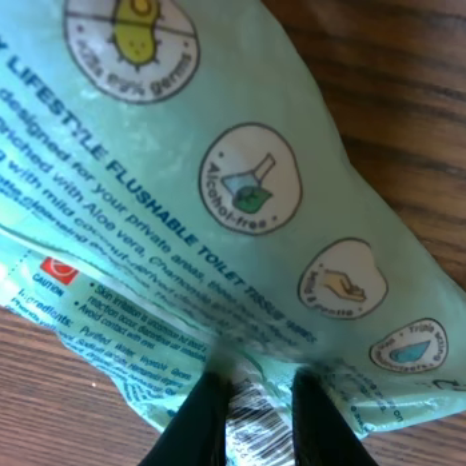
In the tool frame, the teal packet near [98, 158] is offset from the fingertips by 2.1 cm left, 5.8 cm up and 2.0 cm back.
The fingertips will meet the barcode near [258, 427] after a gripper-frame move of 0.3 cm left, 1.1 cm down and 0.1 cm forward.
